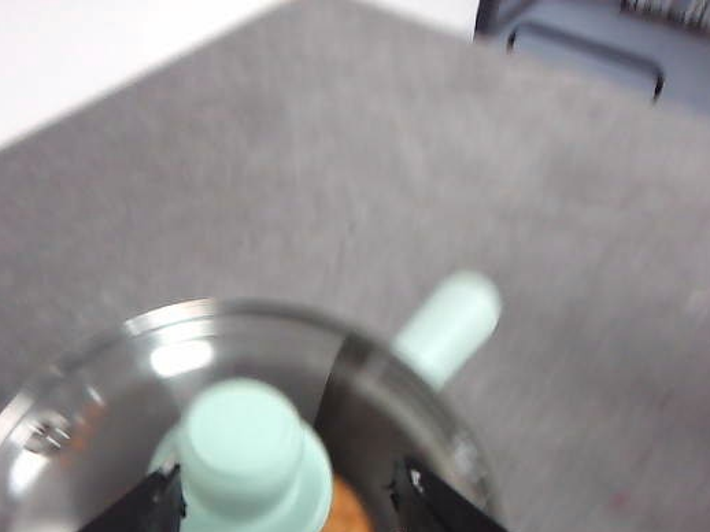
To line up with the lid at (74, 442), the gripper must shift left.
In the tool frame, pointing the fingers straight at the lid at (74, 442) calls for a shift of 71 millimeters to the left and 35 millimeters down.
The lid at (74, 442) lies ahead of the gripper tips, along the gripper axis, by 74 millimeters.
